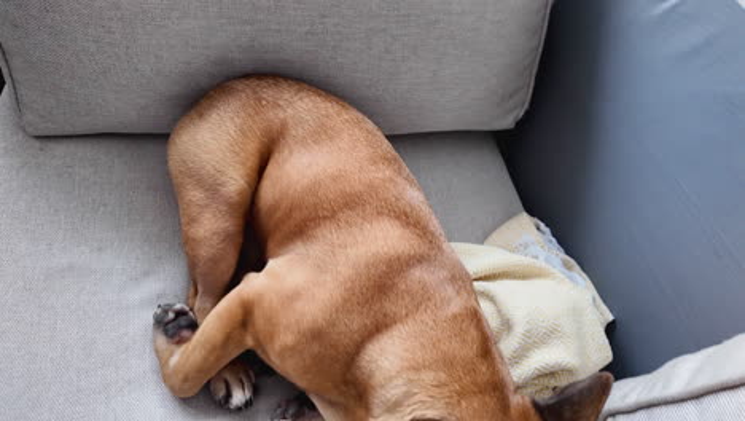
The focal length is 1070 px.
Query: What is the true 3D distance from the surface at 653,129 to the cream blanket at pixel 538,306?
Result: about 26.0 cm
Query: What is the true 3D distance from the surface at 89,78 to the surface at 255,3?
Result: about 21.3 cm
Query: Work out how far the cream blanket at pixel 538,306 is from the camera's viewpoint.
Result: about 125.4 cm
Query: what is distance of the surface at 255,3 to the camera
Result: about 123.9 cm
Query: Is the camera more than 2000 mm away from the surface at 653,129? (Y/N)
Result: N
